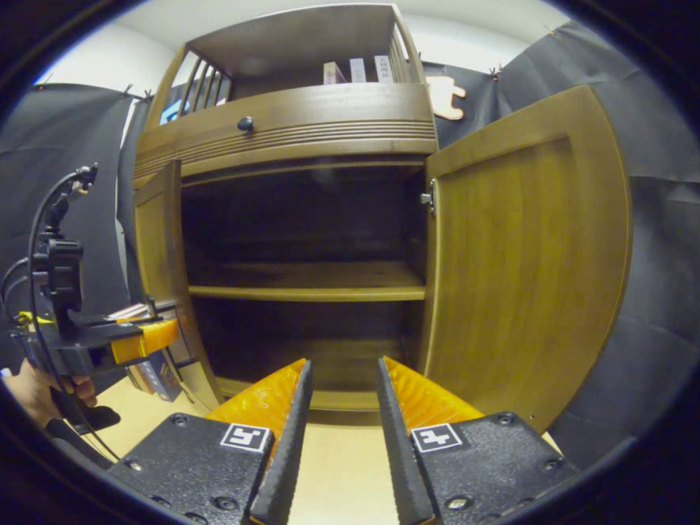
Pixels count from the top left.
Query: Which is farther away in this picture, the round knob seen at [245, 124] or the point at [349, 398]?
Result: It would be the point at [349, 398].
Query: In terms of depth, which comes first from the camera: the wooden shelf seen at [310, 291] or the point at [377, 196]?
Result: Going with the wooden shelf seen at [310, 291].
Query: I want the one farther from the camera, the point at [504, 192] or the point at [289, 107].
Result: The farther one is the point at [289, 107].
Query: How far from the camera would you say the point at [349, 171] is in inches?
Result: Roughly 15.6 inches.
Query: Which is closer to where the photo was taken from, the point at [499, 377] or the point at [342, 284]?
Result: The point at [499, 377], it seems.
